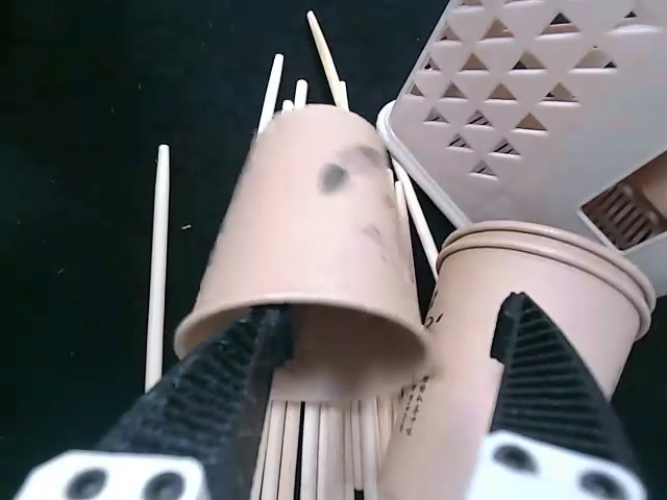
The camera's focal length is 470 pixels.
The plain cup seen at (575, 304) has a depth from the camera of 149 millimeters.
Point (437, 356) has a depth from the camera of 163 millimeters.
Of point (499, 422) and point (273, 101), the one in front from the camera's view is point (499, 422).
